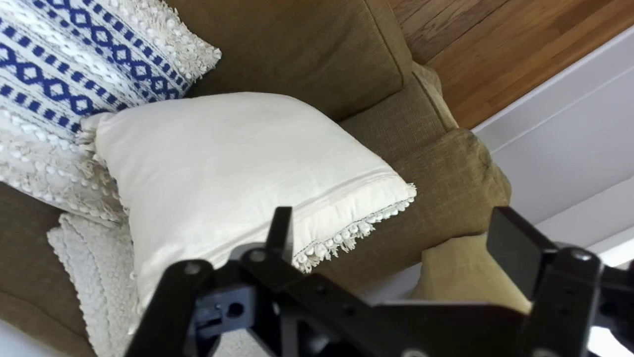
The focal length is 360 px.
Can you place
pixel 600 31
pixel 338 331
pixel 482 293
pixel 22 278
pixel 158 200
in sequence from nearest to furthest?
pixel 338 331 < pixel 158 200 < pixel 482 293 < pixel 22 278 < pixel 600 31

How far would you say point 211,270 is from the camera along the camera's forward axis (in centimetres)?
10.7

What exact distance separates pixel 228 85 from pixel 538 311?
84.4cm

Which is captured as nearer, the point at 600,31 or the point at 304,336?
the point at 304,336

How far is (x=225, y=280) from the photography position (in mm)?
112

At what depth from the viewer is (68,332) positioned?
0.706 meters

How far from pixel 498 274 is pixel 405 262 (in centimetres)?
19.5

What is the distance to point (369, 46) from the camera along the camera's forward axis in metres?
0.774

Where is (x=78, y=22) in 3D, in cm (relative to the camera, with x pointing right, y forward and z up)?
(-42.8, 65.7, 27.9)

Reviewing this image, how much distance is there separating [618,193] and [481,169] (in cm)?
55.6

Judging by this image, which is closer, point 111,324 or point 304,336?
point 304,336

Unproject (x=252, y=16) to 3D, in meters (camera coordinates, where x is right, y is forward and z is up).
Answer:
(-0.133, 0.759, 0.337)

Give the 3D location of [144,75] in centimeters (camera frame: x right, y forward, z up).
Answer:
(-34.2, 72.6, 20.4)

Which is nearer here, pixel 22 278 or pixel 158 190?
pixel 158 190

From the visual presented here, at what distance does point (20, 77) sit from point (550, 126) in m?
1.364

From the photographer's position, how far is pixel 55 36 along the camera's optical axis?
2.049ft

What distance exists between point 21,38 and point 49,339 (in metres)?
0.541

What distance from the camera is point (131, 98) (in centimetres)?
70.4

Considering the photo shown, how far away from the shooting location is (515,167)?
1166 millimetres

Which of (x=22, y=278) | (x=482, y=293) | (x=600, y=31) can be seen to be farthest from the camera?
(x=600, y=31)

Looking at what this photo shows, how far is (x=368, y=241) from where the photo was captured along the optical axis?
29.40 inches

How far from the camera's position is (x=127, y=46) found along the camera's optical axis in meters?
0.701

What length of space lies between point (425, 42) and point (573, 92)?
0.507 m
